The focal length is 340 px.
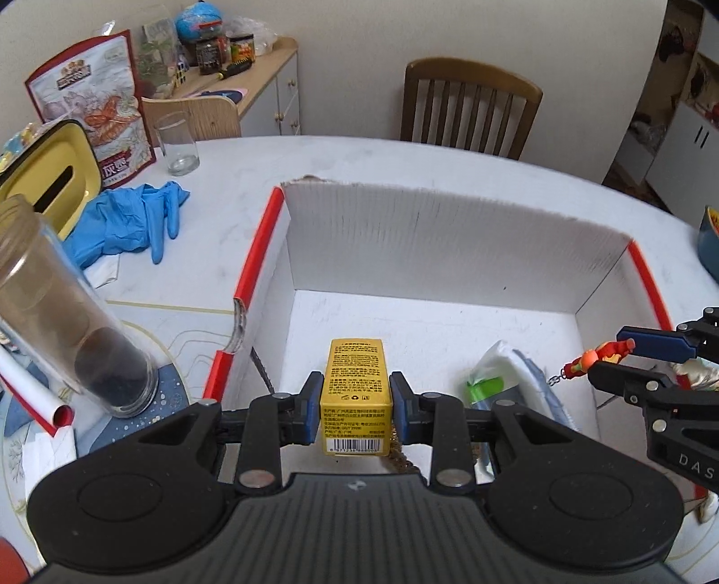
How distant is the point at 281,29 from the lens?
0.758 metres

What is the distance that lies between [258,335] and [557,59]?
1241 millimetres

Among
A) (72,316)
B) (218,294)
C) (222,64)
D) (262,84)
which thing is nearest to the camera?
(72,316)

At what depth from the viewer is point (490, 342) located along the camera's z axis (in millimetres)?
267

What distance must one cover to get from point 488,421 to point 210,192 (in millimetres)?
396

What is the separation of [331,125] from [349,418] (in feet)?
3.707

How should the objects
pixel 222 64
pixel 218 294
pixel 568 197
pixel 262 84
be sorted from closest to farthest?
pixel 218 294
pixel 568 197
pixel 262 84
pixel 222 64

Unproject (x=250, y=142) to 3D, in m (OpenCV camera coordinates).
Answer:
(-0.159, -0.236, 0.450)

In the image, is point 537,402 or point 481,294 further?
point 481,294

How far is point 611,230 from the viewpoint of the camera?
7.94 inches

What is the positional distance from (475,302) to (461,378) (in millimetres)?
74

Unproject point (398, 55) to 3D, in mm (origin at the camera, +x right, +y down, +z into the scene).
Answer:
(133, -756, 836)

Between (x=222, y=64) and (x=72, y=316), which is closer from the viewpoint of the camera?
(x=72, y=316)

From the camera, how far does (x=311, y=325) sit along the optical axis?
0.270 m

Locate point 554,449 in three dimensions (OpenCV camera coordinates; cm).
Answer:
(4.5, 3.4, 6.1)

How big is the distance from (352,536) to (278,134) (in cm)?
86.3

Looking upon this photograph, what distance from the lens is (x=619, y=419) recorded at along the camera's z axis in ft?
0.635

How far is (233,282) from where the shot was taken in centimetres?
29.5

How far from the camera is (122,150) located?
359 millimetres

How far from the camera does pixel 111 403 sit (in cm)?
19.4

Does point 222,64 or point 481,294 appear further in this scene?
point 222,64

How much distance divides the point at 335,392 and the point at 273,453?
7.0cm

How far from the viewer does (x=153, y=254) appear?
0.299 meters
